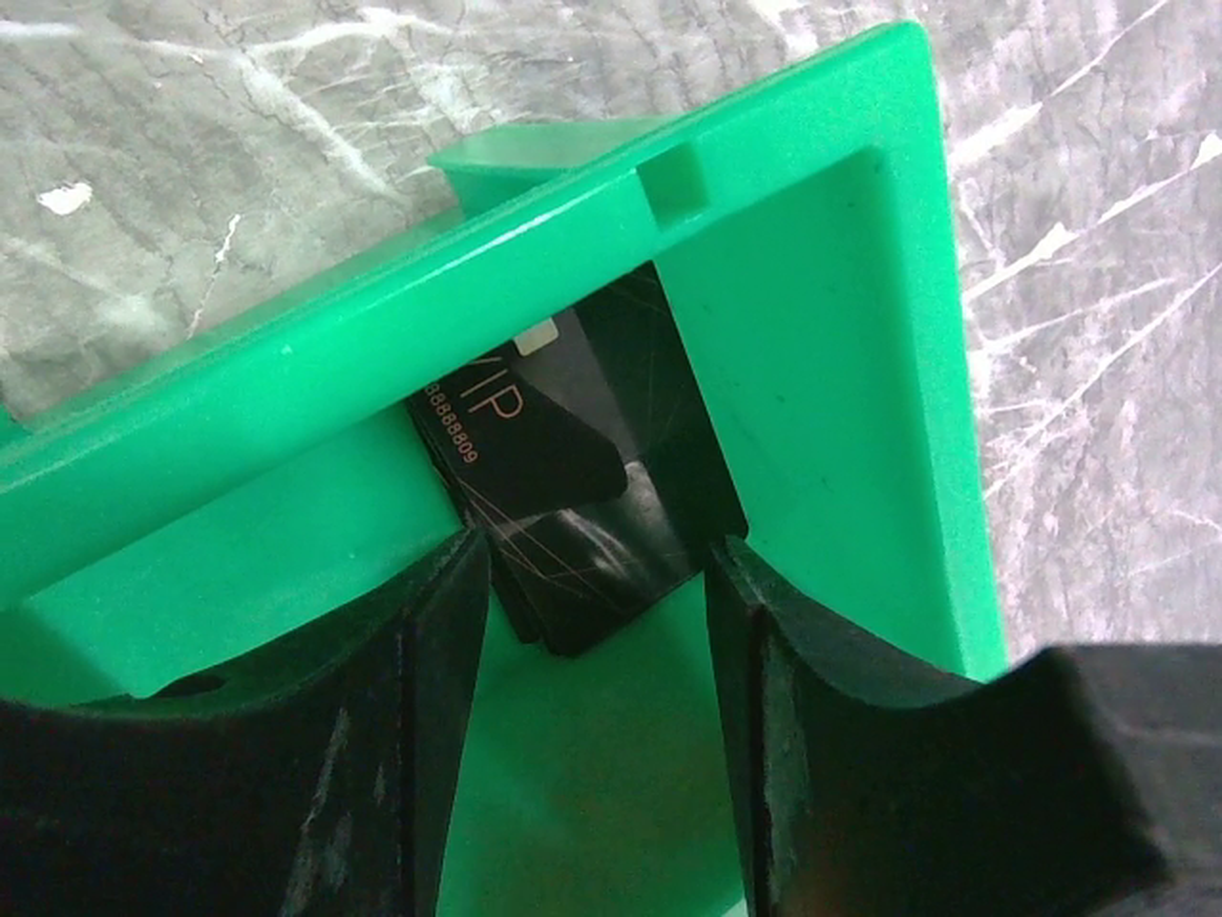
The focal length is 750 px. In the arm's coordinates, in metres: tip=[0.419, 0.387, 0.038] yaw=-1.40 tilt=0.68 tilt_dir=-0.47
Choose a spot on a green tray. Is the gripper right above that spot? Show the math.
Green tray: at (837, 409)
Going straight down, the gripper lands at: (580, 509)
Gap right in the picture: about 0.024 m
Gap up in the picture: about 0.033 m
Picture right, in the arm's axes = (cos(yaw), sin(yaw)) = (cos(-1.40), sin(-1.40)) = (0.170, -0.985)
Picture up, in the arm's axes = (-sin(yaw), cos(yaw)) = (0.985, 0.170)
Move = gap right * picture right + gap up * picture up = 0.024 * (0.170, -0.985) + 0.033 * (0.985, 0.170) = (0.037, -0.018) m
Goal = tip + move = (0.419, 0.387) + (0.037, -0.018) = (0.456, 0.369) m
Length of the move = sqrt(0.037^2 + (-0.018)^2) = 0.041 m
Lined up (within 0.02 m)? 0.041 >= 0.02, so no
